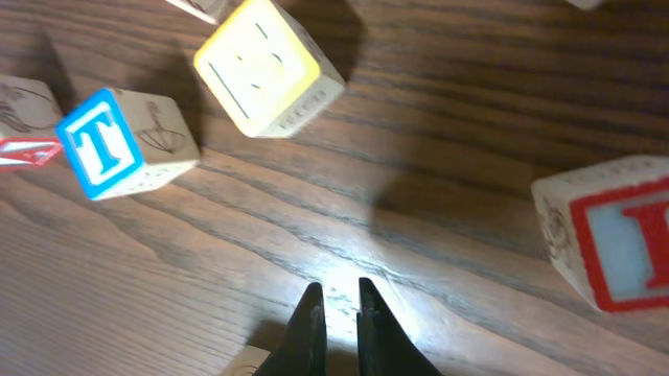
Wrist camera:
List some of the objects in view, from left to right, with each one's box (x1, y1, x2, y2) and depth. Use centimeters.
red letter block: [0, 75, 62, 171], 14.3 cm
blue letter block: [56, 89, 144, 199], 11.6 cm
yellow letter block: [194, 0, 345, 138], 9.4 cm
red letter block: [532, 157, 669, 312], 7.6 cm

